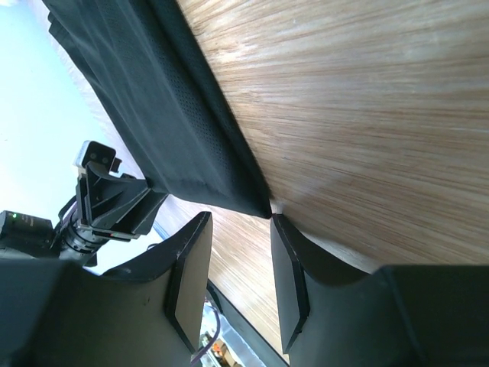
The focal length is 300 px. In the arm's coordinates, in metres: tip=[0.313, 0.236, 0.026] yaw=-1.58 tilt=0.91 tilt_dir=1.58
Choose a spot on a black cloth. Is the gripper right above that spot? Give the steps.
Black cloth: at (134, 49)
Spot straight below the gripper: (248, 213)
Error right in the image ≈ -0.090 m
Error up in the image ≈ 0.051 m
Image right, in the arm's axes = (cos(yaw), sin(yaw)) = (cos(-1.58), sin(-1.58)) = (-0.009, -1.000)
Image up, in the arm's axes = (-sin(yaw), cos(yaw)) = (1.000, -0.009)
Move = error right · image right + error up · image up = -0.090 · (-0.009, -1.000) + 0.051 · (1.000, -0.009) = (0.052, 0.090) m
New position = tip + move = (0.313, 0.236) + (0.052, 0.090) = (0.365, 0.326) m
Length of the move = √(0.052² + 0.090²) = 0.104 m
Lined up (within 0.02 m)? 0.104 ≥ 0.02, so no
